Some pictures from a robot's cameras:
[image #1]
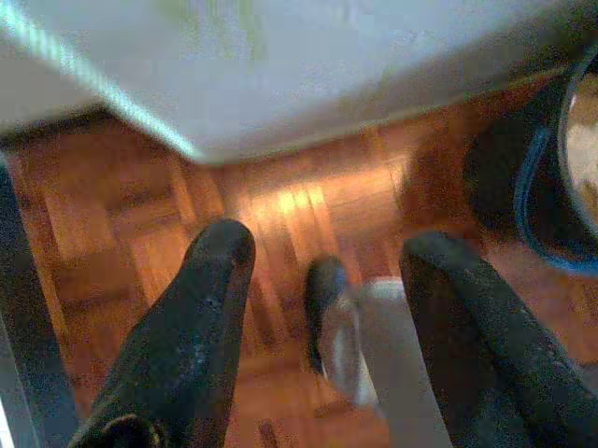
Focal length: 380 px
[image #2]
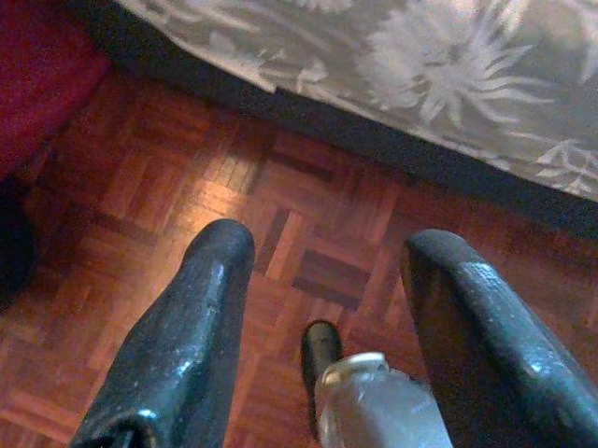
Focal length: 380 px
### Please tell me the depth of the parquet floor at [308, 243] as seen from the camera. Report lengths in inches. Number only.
26.6

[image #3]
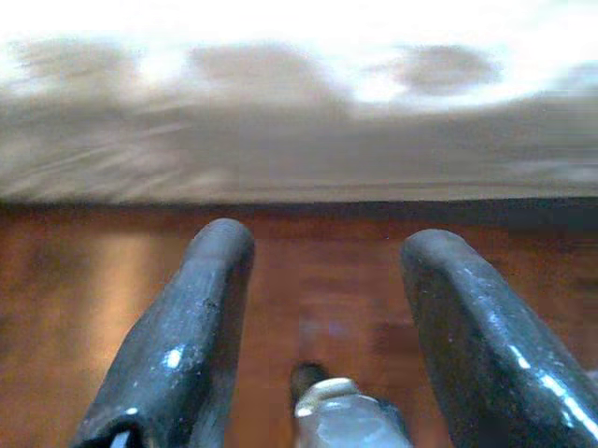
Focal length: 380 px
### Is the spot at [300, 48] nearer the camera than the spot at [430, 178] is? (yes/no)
yes

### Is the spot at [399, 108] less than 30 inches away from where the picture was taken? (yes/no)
yes

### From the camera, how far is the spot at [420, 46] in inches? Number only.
11.3

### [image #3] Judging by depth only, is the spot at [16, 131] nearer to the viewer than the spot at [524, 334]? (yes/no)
no

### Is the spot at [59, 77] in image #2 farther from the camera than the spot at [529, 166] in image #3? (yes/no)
yes

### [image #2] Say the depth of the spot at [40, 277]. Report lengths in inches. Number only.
26.2

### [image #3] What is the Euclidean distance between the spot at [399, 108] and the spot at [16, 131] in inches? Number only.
14.5

